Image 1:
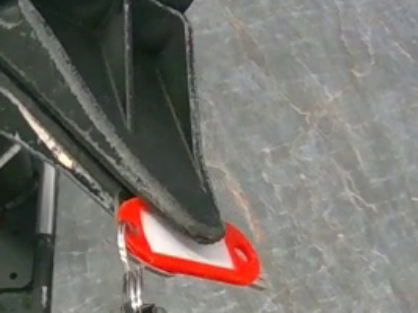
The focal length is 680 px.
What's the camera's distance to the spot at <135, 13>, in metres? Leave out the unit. 0.213
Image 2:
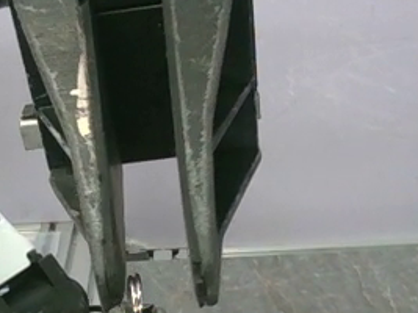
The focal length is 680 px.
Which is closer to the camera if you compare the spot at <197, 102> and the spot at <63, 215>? spot at <197, 102>
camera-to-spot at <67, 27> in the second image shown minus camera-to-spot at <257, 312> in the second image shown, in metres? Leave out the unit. -0.491
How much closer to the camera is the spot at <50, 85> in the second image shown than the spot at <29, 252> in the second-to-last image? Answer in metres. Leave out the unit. 0.352
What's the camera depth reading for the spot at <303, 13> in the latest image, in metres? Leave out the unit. 0.729
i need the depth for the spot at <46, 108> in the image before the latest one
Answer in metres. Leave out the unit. 0.184
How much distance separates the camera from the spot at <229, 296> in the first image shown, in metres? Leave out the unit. 0.516
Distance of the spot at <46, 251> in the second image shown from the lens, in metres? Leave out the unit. 0.767
